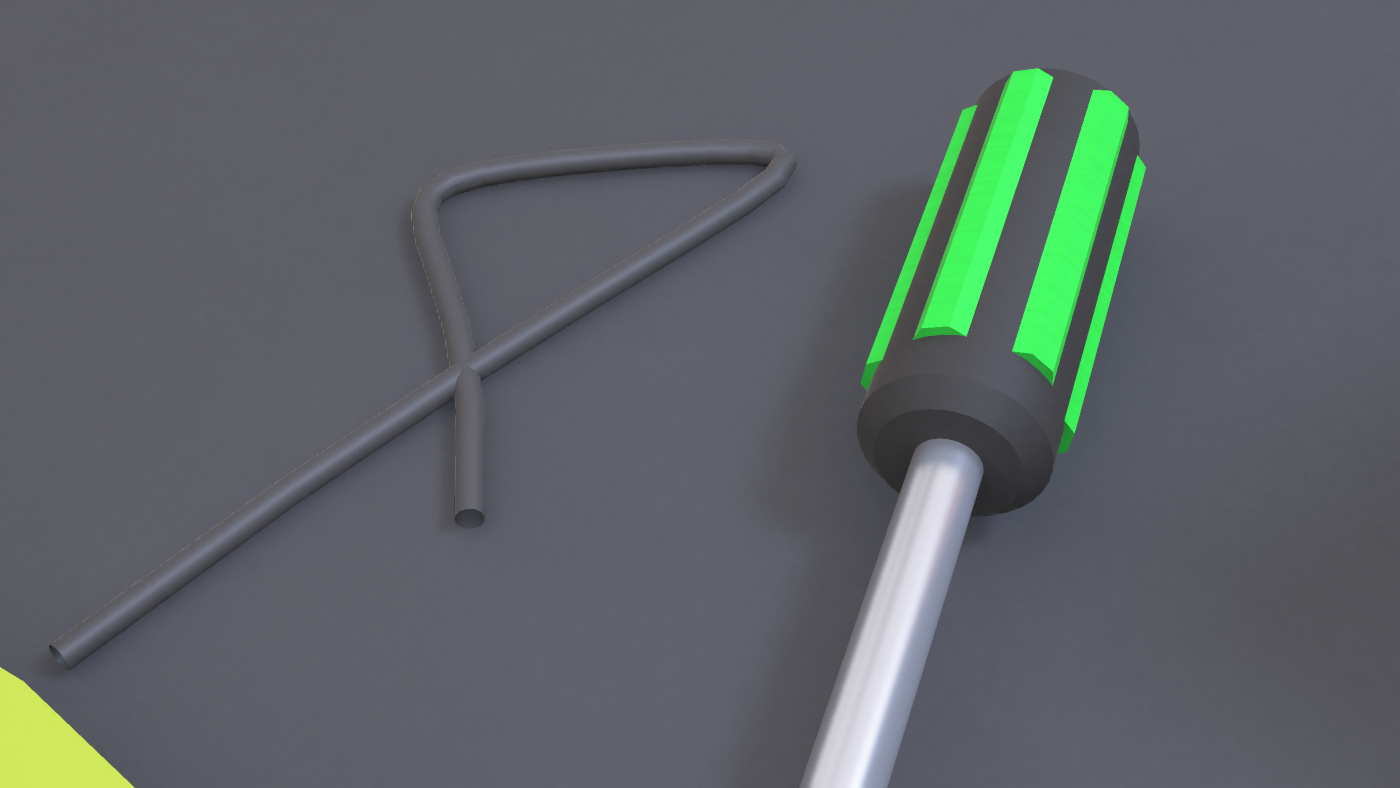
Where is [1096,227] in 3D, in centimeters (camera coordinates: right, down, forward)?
(5.2, -2.2, 26.0)

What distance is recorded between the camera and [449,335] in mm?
271

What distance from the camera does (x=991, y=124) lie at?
0.272 metres

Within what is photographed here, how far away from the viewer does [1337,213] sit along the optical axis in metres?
0.295

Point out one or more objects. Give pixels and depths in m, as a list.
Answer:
- screwdriver [978, 371]: 0.236 m

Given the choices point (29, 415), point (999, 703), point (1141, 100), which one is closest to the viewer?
point (999, 703)

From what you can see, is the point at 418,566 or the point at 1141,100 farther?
the point at 1141,100

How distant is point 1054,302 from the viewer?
24.6cm

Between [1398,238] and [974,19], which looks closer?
[1398,238]

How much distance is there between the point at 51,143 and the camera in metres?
0.305

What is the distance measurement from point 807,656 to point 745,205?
80mm

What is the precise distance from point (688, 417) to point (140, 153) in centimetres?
10.1

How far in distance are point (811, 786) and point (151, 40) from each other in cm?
18.4

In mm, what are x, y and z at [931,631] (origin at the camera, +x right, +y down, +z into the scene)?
(26, 27, 223)

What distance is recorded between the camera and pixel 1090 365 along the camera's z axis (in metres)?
0.253

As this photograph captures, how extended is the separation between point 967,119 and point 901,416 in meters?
0.061

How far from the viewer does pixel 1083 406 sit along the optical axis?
26.7 centimetres

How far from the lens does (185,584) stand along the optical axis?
244mm
